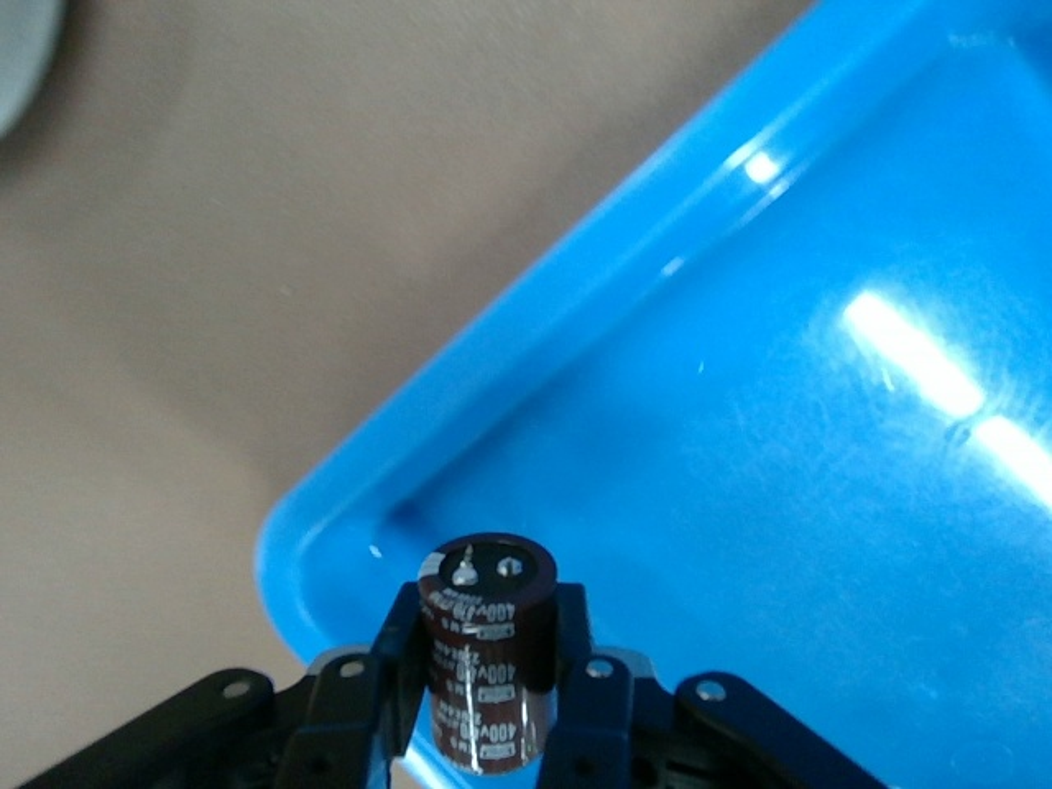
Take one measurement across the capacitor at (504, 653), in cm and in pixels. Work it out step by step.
Physical size ≈ 2.5 cm
Endpoints: (431, 653), (554, 653)
Apparent size = 554 - 431 = 123 px
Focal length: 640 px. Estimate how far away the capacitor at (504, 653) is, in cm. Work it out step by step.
Depth = focal length × physical size / apparent size = 640 × 2.5 / 123 = 13.0 cm
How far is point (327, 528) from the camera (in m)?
0.174
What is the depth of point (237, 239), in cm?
18.8
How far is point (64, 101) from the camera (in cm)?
18.6
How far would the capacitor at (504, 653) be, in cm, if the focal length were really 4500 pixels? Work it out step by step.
Depth = focal length × physical size / apparent size = 4500 × 2.5 / 123 = 91.5 cm
